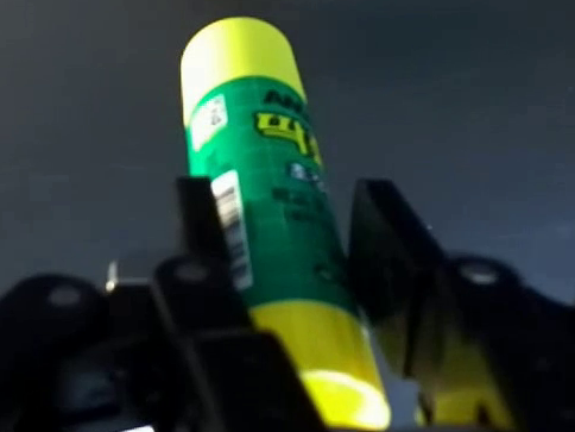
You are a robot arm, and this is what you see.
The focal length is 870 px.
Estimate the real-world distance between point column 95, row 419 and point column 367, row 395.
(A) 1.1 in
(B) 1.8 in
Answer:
B
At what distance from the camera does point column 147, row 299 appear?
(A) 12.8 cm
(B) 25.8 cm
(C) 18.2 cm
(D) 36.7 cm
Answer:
A
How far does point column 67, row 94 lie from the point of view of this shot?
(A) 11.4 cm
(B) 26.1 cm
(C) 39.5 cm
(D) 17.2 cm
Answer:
B
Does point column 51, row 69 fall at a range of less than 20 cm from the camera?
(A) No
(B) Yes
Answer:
A
